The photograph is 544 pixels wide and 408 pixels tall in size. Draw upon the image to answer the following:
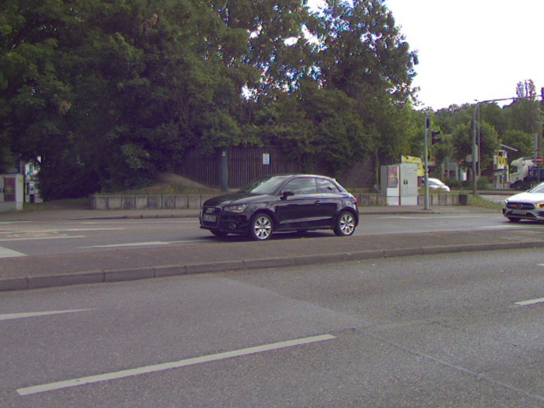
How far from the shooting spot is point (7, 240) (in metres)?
10.7

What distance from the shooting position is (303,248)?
9.88 m

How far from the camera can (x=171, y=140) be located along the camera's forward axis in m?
23.8

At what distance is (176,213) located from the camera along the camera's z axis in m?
19.1

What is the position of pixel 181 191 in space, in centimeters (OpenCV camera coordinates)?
(-344, -43, 2216)

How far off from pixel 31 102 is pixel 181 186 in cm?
650

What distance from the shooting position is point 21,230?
40.7 ft

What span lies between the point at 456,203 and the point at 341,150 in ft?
19.2

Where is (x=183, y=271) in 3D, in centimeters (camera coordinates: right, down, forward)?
(-123, 89, 817)

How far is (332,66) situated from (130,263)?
24.1 m

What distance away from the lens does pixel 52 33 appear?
21.3 meters

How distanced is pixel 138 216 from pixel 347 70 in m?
16.5

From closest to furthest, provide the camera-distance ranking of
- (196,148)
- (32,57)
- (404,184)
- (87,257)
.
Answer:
(87,257) < (32,57) < (196,148) < (404,184)

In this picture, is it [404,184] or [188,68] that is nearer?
[188,68]

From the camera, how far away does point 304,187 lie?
1320cm

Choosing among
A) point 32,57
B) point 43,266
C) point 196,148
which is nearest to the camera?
point 43,266

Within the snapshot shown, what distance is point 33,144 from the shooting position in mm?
51424

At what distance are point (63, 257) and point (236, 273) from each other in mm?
2401

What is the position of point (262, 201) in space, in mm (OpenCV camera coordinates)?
(-241, -56, 12933)

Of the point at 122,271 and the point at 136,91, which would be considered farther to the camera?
the point at 136,91

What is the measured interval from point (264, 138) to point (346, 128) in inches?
141

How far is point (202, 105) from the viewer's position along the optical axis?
980 inches

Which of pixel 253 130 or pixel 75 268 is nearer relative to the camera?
pixel 75 268
